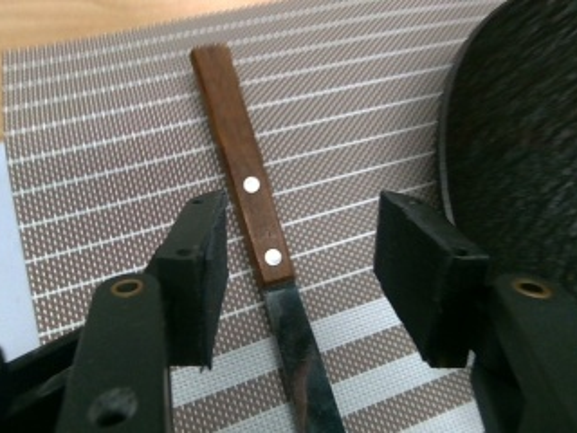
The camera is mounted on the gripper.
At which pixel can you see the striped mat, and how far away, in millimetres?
(105, 136), 148 millimeters
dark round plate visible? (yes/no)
yes
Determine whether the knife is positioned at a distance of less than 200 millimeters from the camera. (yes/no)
yes
